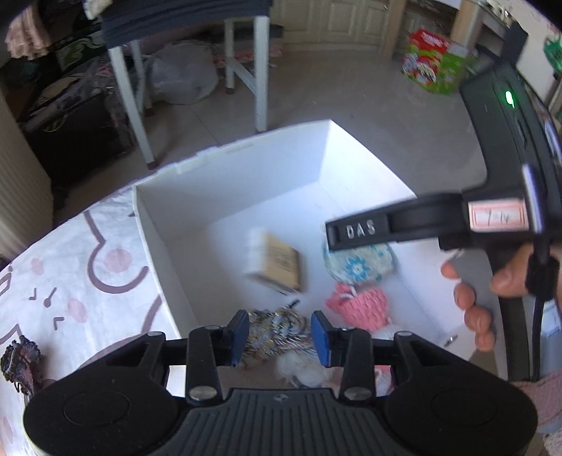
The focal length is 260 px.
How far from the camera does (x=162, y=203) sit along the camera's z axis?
275mm

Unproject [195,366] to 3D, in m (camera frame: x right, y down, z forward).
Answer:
(-0.026, 0.034, 0.073)

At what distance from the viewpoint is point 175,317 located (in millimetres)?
179

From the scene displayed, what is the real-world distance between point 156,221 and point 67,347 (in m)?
0.219

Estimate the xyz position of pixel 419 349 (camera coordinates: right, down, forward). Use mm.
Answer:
(51, 34, 81)

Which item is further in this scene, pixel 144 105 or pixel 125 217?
pixel 144 105

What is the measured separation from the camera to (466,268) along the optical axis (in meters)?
0.124

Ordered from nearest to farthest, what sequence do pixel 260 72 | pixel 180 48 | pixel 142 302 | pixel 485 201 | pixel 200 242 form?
pixel 485 201 → pixel 142 302 → pixel 200 242 → pixel 260 72 → pixel 180 48

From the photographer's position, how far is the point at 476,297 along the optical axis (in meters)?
0.121

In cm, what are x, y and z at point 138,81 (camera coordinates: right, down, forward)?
(-49.0, -60.9, 65.9)

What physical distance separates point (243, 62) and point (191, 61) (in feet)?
1.022

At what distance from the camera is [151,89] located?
0.743 meters

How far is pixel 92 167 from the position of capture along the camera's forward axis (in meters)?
0.622

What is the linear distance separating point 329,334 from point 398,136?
0.910 m

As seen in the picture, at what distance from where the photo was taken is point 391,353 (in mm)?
91

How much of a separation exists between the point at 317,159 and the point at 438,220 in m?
0.297

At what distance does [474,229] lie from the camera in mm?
89

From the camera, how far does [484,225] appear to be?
0.274ft

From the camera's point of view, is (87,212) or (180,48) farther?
(180,48)

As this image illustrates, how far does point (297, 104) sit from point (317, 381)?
91.5 cm

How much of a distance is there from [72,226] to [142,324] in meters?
0.228

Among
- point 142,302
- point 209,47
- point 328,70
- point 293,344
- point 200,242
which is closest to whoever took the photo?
point 293,344

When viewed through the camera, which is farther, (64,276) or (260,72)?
(260,72)
